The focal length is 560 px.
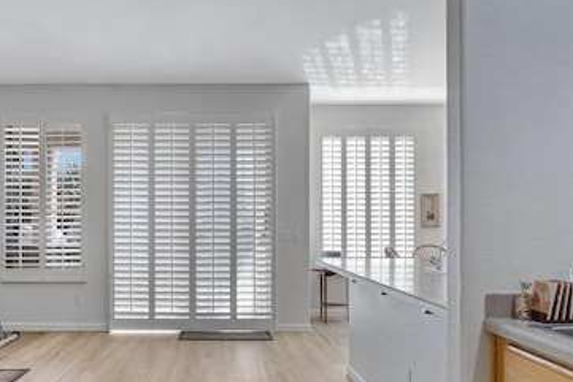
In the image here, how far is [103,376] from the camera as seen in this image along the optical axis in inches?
167

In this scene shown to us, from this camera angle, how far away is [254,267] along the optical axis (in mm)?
6222

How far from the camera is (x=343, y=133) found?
7.86 m

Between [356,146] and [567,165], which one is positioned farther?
[356,146]

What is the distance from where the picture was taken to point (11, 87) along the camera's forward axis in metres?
6.12

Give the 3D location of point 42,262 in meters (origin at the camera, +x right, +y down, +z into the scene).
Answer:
(-2.76, 0.80, 5.99)

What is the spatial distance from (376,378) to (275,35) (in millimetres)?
2854

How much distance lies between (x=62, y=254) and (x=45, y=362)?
5.41 ft

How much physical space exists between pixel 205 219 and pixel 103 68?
193cm

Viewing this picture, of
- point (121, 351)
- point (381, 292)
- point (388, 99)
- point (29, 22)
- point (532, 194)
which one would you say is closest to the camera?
point (532, 194)

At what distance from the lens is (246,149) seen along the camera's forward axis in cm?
632

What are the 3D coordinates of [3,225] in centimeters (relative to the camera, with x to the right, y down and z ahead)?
(-320, 39, 596)

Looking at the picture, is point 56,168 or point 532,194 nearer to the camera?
point 532,194

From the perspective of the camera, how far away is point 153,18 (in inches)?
171

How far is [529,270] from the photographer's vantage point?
1.91m

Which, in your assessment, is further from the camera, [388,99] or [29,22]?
[388,99]

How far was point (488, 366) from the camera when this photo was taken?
1865 mm

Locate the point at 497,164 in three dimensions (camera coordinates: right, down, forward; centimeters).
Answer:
(65, -8, 191)

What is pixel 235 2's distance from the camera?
13.5 feet

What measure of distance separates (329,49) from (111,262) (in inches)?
125

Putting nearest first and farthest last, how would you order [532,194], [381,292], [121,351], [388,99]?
[532,194] < [381,292] < [121,351] < [388,99]

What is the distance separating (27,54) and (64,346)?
2.86m

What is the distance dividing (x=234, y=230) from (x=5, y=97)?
3.03 meters
